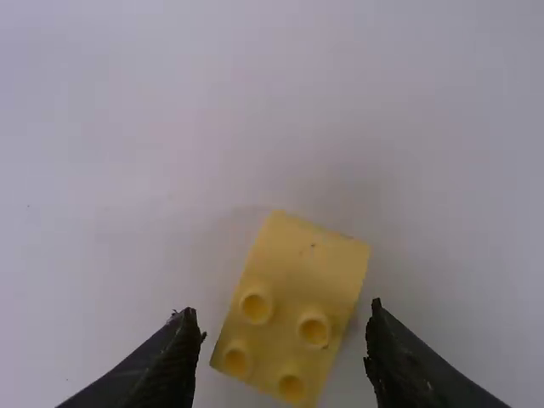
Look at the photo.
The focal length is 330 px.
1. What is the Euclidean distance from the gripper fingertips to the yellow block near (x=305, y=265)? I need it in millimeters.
I'd put it at 21 millimetres.
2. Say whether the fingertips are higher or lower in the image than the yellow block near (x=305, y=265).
The fingertips are lower in the image.
